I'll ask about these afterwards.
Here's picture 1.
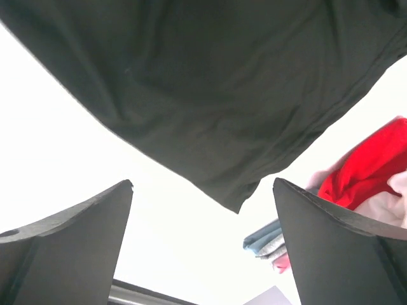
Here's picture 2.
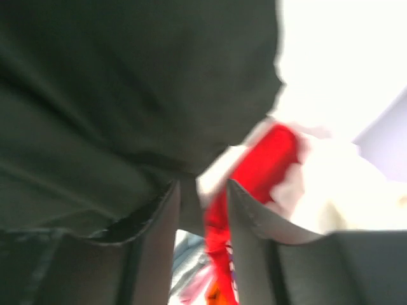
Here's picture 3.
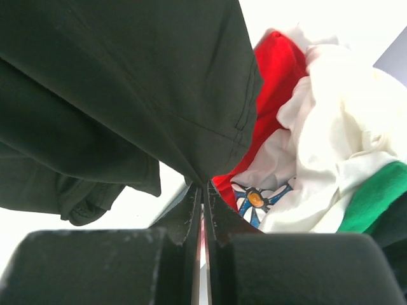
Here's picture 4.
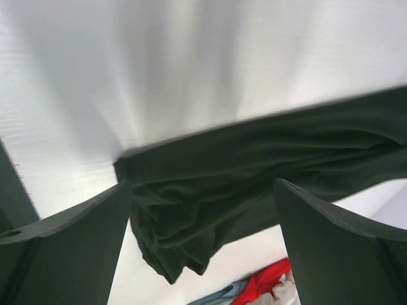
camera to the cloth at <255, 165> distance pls 21.6 centimetres.
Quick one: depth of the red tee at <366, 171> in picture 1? 30.2 centimetres.
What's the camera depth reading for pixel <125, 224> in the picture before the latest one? 27.4 centimetres.
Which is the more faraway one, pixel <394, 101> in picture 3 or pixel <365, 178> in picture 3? Pixel <394, 101> in picture 3.
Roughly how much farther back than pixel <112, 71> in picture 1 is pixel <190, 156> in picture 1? 6.6 centimetres.
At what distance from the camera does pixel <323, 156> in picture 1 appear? 29.8 centimetres.
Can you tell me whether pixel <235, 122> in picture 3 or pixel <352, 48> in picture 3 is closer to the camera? Pixel <235, 122> in picture 3.
